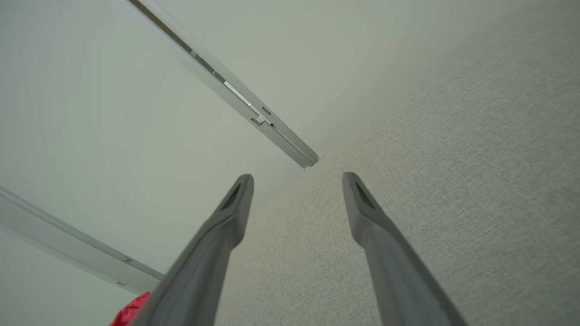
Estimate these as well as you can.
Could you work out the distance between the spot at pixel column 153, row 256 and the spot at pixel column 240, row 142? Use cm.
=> 78.0 cm.
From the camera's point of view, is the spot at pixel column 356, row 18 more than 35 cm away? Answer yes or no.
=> Yes.
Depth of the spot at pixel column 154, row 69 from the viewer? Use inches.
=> 26.3 in.
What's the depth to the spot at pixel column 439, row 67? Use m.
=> 0.380 m.
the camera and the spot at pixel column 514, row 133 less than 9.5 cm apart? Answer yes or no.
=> No.
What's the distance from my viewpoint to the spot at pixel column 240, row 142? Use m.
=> 0.776 m.
